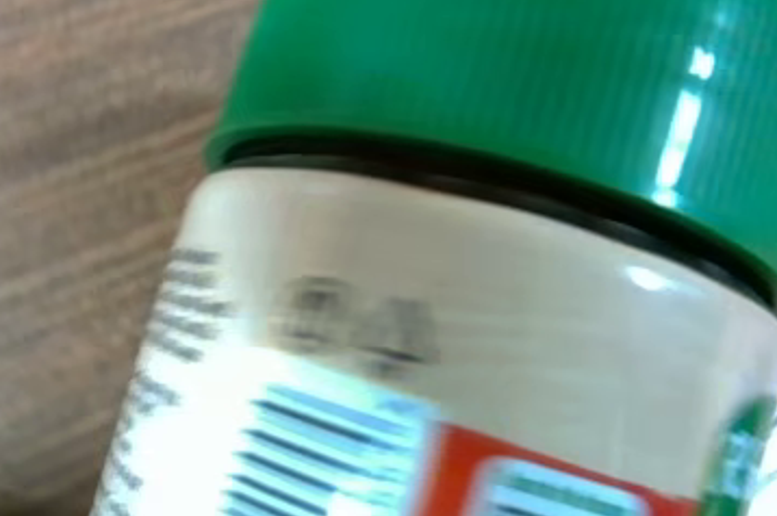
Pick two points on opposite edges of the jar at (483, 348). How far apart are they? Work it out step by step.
Actual span ≈ 6.2 cm
Edges: (169, 266), (767, 423)
Span in the image = √((767 - 169)² + (423 - 266)²) = 618 px
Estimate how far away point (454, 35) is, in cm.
6.1
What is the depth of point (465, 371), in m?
0.058
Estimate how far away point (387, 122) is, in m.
0.062
